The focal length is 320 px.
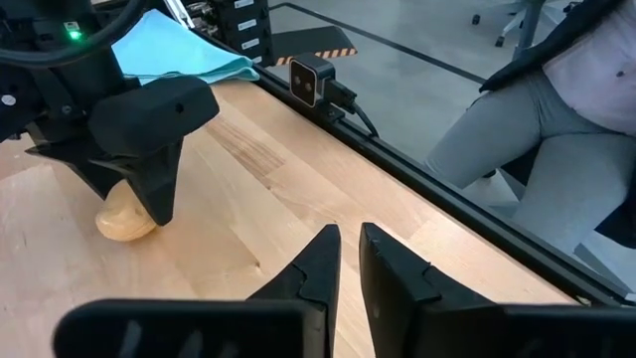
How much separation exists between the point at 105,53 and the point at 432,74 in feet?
6.830

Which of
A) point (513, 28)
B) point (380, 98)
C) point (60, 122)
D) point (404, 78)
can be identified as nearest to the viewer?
point (60, 122)

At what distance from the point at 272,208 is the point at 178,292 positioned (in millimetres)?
94

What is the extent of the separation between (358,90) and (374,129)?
1.659 m

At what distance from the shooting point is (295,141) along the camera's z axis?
333 millimetres

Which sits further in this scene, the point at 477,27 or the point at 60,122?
the point at 477,27

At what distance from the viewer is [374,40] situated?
2.375m

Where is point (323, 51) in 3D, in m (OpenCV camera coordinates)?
(0.016, -0.928, 2.273)

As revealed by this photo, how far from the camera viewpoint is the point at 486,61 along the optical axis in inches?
82.76

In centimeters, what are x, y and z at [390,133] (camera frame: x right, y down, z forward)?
(34.6, -24.5, 161.7)

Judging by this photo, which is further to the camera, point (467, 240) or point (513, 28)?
point (513, 28)

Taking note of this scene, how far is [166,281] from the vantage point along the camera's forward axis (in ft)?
0.752

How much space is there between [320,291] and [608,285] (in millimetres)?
245

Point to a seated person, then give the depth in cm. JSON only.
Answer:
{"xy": [556, 129], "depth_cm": 60.1}

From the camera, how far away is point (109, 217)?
0.233 meters

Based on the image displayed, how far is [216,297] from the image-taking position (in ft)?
0.722

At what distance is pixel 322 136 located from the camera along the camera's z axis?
0.337m

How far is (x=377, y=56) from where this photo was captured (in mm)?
2199
